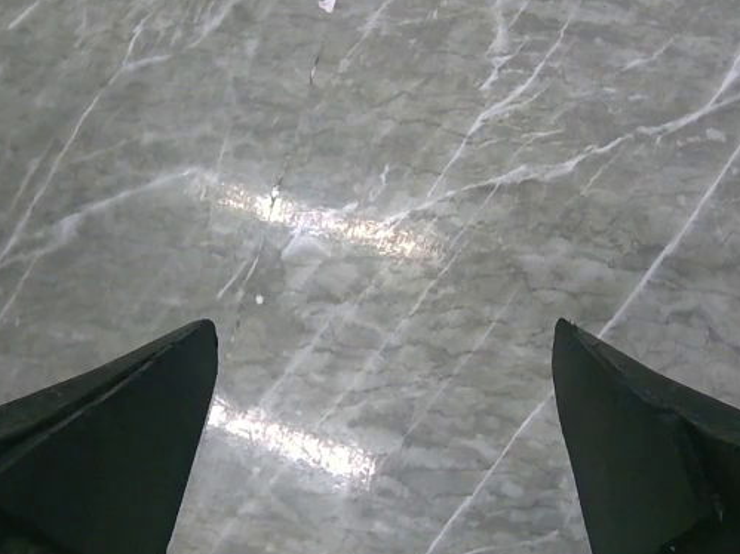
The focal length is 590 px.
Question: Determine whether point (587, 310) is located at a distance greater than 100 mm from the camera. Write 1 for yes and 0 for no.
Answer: 1

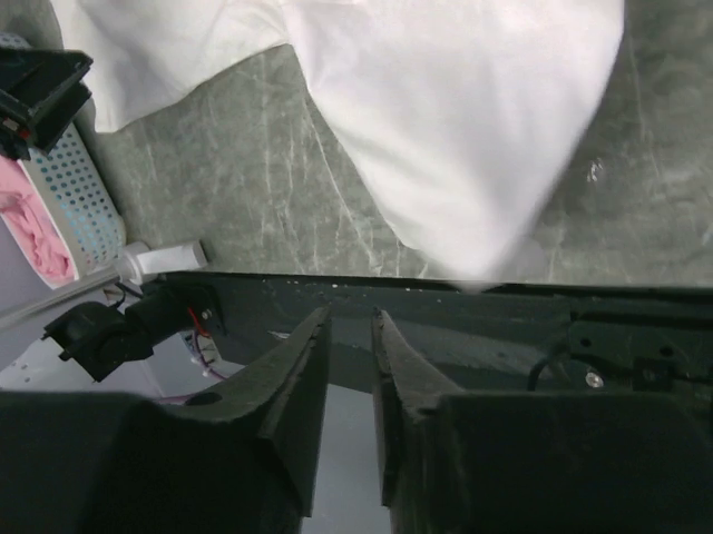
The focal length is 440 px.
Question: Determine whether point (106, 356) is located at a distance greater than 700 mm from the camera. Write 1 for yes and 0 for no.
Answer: 0

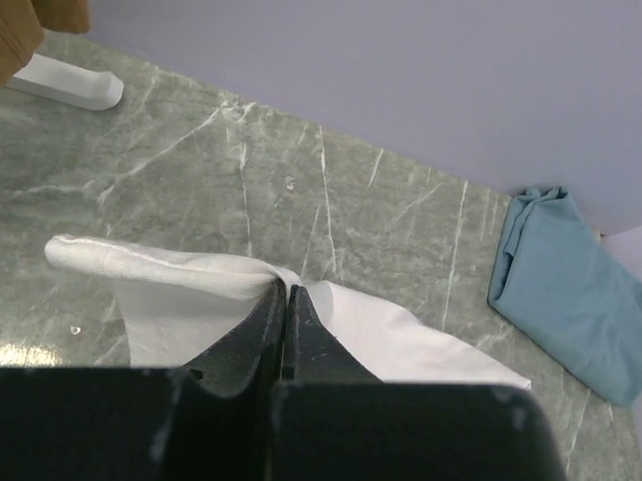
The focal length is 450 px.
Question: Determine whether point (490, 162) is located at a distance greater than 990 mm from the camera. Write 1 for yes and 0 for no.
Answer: 0

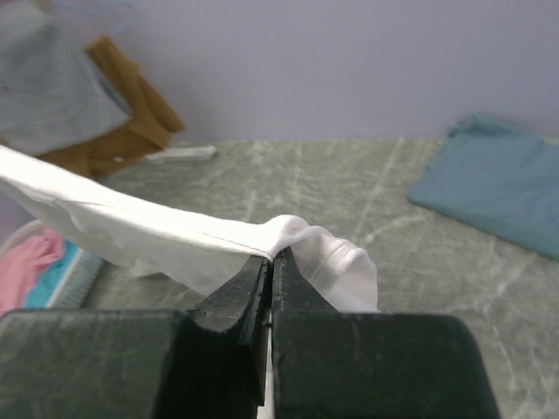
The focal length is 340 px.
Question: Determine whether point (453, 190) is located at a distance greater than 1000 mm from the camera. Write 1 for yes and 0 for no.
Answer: 0

